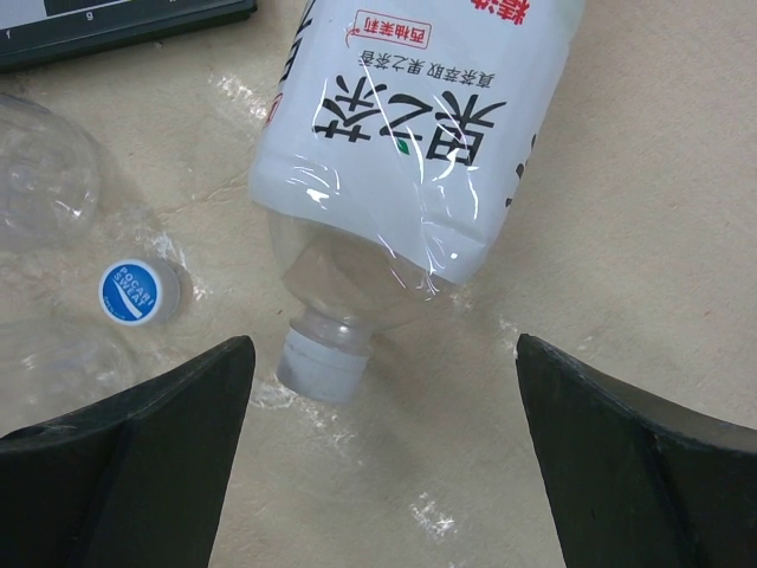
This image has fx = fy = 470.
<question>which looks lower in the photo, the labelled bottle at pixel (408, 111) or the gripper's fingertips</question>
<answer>In the photo, the gripper's fingertips appear lower than the labelled bottle at pixel (408, 111).</answer>
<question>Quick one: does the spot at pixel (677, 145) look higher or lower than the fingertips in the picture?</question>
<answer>The spot at pixel (677, 145) is higher in the picture.</answer>
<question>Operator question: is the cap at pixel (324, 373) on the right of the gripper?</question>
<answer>Nope</answer>
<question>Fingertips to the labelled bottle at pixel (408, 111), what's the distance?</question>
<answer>Something like 7.1 cm.</answer>
